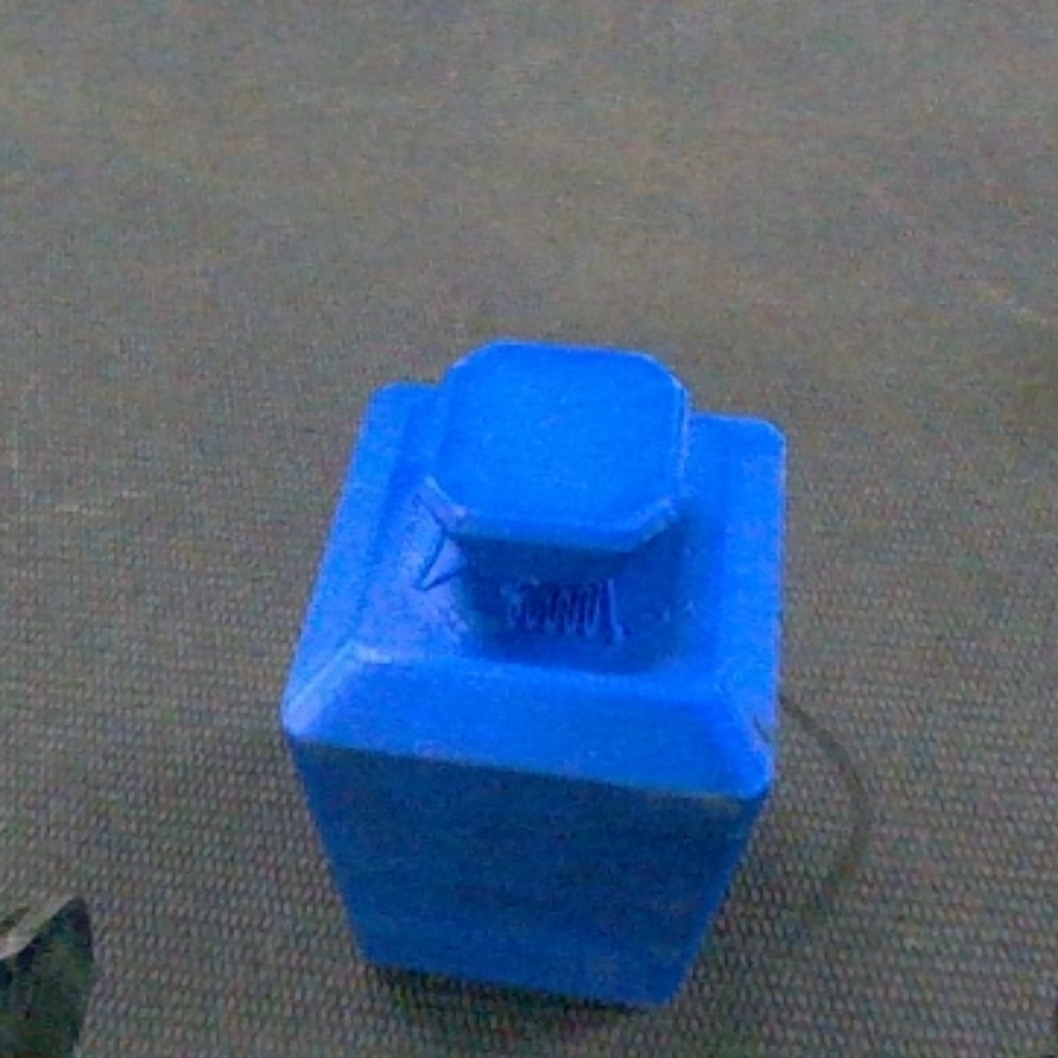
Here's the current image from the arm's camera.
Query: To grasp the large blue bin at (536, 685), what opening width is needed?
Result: 4.6 cm.
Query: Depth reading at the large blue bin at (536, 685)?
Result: 10.9 cm.
